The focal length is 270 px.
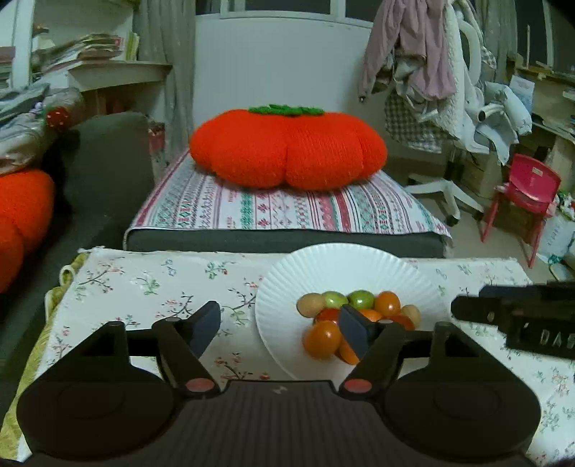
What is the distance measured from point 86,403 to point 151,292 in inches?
11.10

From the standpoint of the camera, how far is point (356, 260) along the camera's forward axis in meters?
0.339

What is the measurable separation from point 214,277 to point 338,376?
0.649 ft

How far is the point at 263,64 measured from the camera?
1507 mm

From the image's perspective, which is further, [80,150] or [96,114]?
[96,114]

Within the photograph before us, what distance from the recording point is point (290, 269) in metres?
0.313

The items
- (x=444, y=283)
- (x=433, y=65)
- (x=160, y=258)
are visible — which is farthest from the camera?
(x=433, y=65)

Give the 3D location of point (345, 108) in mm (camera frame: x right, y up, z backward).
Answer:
(465, 972, -1679)

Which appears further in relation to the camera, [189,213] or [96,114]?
[96,114]

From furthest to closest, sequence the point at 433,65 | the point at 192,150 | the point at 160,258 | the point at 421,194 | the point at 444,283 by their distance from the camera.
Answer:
1. the point at 421,194
2. the point at 433,65
3. the point at 192,150
4. the point at 444,283
5. the point at 160,258

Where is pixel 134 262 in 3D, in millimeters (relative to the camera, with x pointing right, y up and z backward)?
(-192, -21, -318)

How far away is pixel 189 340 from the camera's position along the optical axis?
101 mm

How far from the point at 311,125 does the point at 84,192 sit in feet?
1.391

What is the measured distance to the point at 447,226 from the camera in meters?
1.189

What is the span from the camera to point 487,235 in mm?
1136

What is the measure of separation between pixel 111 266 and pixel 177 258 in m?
0.094

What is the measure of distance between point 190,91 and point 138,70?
0.520 metres

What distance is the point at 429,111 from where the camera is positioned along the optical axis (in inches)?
34.45

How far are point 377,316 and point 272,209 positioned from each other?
22.6cm

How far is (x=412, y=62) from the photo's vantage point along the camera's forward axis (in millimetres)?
799

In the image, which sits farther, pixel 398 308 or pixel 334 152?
pixel 334 152

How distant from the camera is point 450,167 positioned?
1270mm

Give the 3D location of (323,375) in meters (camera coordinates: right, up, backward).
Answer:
(0.038, -0.114, -0.216)
